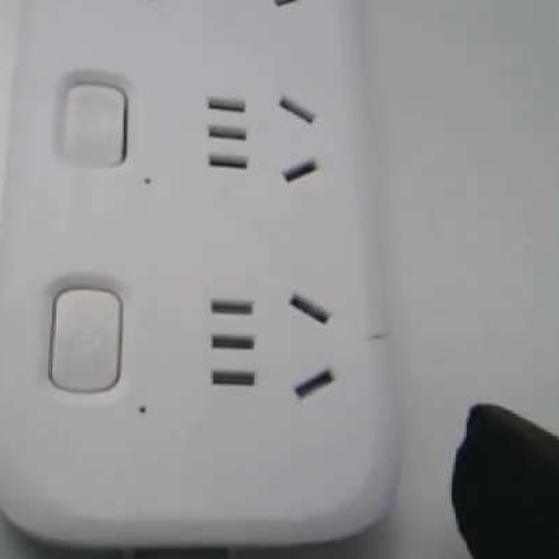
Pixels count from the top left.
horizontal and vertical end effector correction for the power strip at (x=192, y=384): 0 centimeters left; 2 centimeters up
